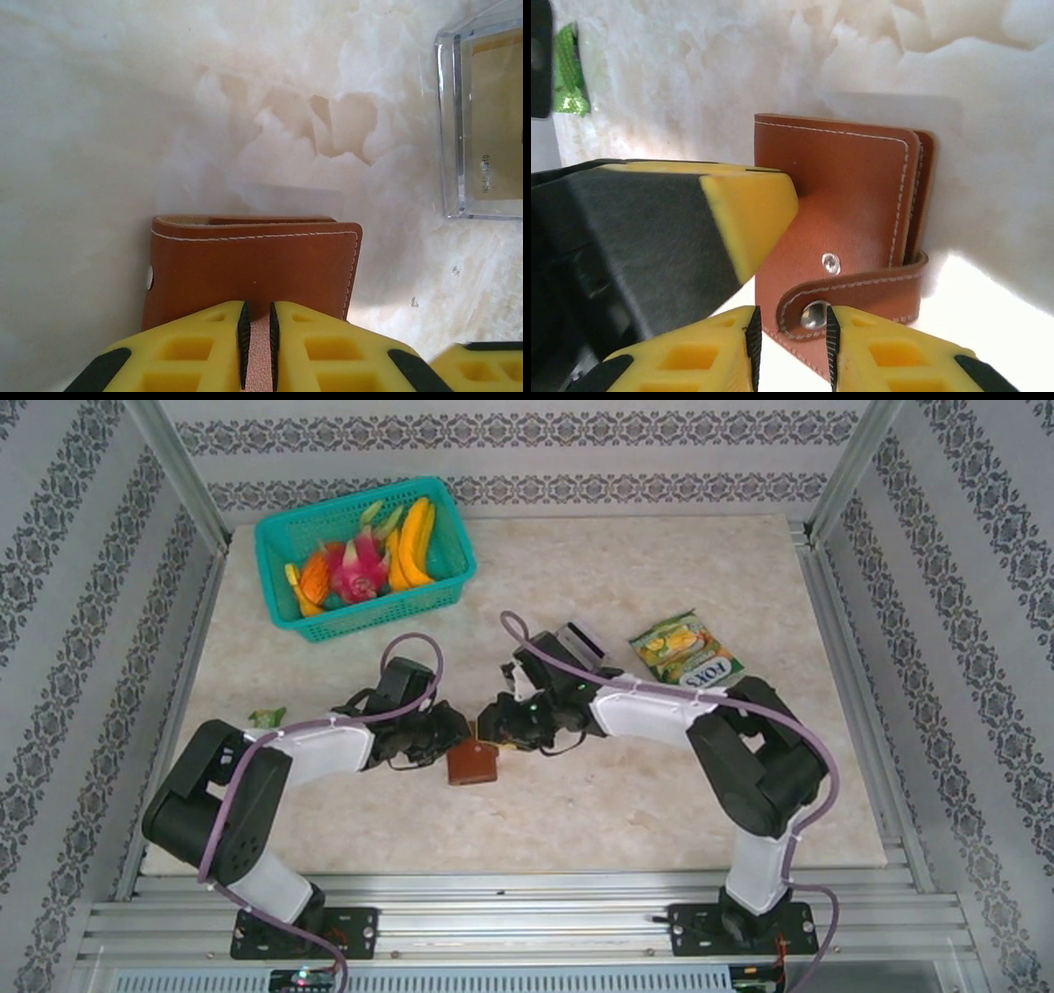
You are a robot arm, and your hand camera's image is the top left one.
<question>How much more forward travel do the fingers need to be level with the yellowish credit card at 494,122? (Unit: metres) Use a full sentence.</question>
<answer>Only counting the approach direction, the yellowish credit card at 494,122 is forward of the fingertip plane by 0.10 metres.</answer>
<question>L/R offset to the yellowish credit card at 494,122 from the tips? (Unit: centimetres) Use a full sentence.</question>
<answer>The side-to-side move that centers the gripper on the yellowish credit card at 494,122 is 12 centimetres right.</answer>
